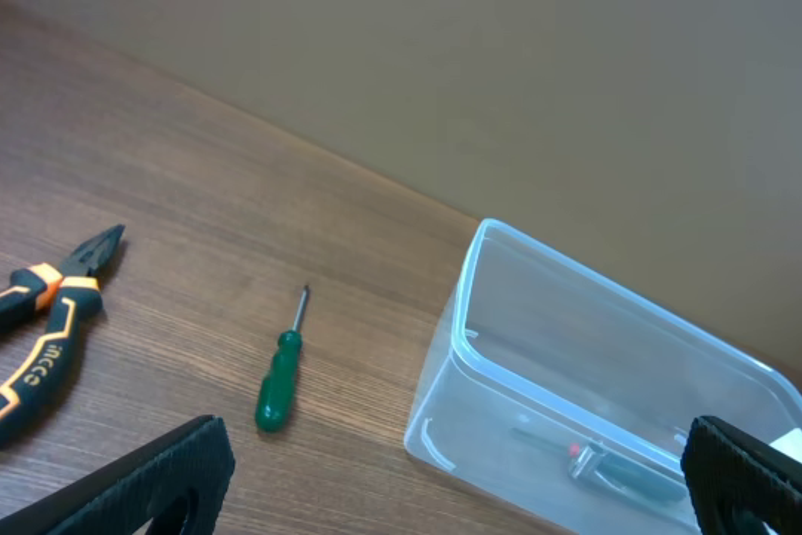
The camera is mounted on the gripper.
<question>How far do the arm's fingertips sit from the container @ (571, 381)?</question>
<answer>approx. 36.3 cm</answer>
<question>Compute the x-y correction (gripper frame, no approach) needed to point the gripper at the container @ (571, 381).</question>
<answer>right by 9.8 cm, then down by 21.2 cm</answer>
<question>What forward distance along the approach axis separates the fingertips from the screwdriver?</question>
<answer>approx. 14.1 cm</answer>
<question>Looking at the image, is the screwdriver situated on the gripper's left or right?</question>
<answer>left</answer>
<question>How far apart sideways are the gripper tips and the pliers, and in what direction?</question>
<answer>left by 22.1 cm</answer>
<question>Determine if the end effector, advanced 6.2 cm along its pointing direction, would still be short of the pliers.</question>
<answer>yep</answer>
